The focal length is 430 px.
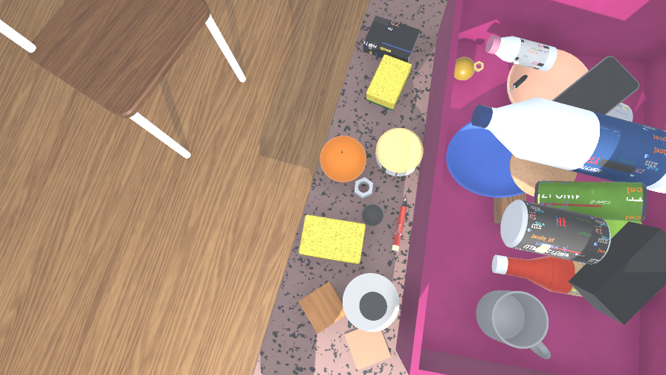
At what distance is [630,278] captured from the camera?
2.008 feet

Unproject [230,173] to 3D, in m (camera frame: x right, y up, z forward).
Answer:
(-0.396, 0.053, 1.681)

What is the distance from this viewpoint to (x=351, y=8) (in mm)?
1805

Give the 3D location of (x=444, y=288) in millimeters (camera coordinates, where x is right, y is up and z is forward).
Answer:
(194, -175, 752)

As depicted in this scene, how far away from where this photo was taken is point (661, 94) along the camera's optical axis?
75.5cm

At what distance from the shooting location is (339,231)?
759 mm

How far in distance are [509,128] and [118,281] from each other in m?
1.524

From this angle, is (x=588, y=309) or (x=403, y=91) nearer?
(x=588, y=309)

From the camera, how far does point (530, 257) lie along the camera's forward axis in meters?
0.754

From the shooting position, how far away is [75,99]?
1795mm

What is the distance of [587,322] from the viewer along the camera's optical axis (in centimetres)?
72.5

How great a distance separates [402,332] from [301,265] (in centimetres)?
21.4

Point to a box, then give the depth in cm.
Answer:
[390,39], 83.4 cm

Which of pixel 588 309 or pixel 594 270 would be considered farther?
pixel 588 309

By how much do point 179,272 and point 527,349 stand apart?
1.260m

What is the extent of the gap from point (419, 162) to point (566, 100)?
0.250m

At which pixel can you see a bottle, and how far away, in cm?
(579, 140), 58.0 cm

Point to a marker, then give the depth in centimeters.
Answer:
(399, 226), 77.2 centimeters

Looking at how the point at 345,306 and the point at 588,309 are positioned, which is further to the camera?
the point at 588,309

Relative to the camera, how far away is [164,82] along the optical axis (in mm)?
1785
